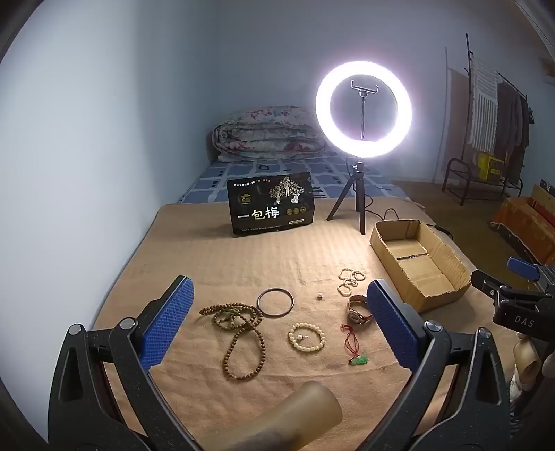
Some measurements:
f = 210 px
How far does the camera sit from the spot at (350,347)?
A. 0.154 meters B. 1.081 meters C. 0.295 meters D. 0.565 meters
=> C. 0.295 meters
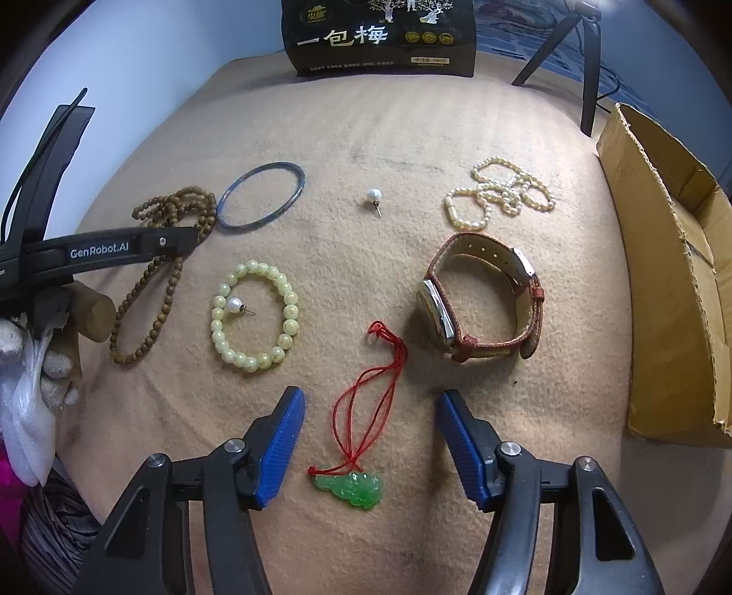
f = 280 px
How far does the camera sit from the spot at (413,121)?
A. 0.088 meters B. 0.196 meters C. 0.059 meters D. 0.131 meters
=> B. 0.196 meters
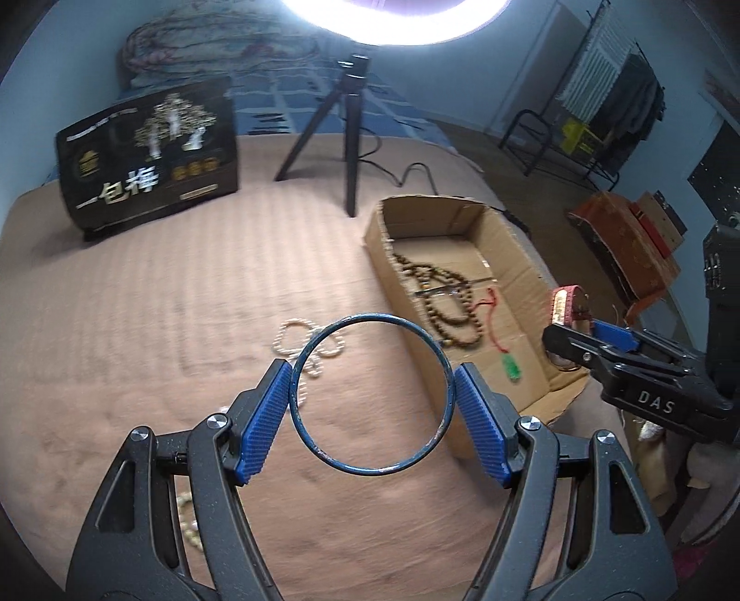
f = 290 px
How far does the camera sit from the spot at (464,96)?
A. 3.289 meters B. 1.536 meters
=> B. 1.536 meters
